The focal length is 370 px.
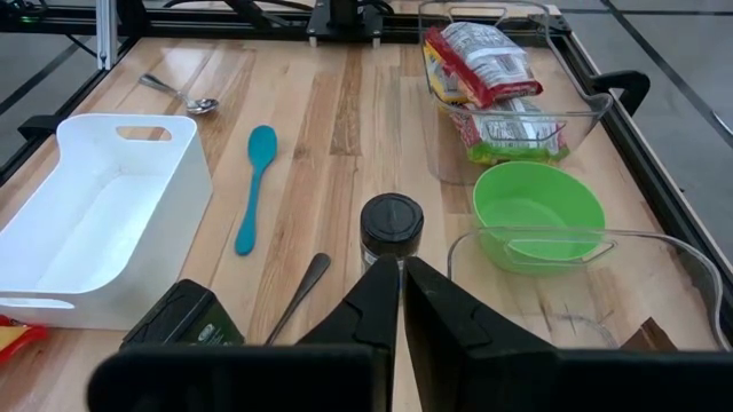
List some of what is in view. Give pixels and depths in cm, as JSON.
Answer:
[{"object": "dark-lidded jar", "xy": [391, 220], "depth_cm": 25.5}, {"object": "green-and-white packet", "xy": [517, 126], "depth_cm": 38.9}]

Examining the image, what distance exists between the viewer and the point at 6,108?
54.2cm

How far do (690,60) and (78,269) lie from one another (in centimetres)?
336.2

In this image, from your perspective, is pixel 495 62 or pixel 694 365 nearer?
pixel 694 365

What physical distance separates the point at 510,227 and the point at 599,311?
0.345 ft

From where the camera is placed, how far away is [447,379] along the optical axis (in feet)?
0.21

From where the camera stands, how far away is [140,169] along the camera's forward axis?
418 millimetres

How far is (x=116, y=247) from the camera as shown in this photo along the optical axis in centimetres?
36.2

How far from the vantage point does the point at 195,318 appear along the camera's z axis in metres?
0.24

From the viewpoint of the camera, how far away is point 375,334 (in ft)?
0.20

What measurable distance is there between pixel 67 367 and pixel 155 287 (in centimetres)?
8.9

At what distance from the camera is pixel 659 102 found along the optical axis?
83.67 inches

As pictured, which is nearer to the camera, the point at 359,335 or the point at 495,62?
the point at 359,335

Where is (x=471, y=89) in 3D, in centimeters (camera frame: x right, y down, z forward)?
(12.5, -14.1, 44.0)

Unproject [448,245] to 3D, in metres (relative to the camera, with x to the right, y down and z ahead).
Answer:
(0.082, 0.037, 0.371)

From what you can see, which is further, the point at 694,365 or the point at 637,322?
the point at 637,322

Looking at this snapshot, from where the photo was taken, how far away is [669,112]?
2.06 m

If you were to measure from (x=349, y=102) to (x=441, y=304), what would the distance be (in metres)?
0.49
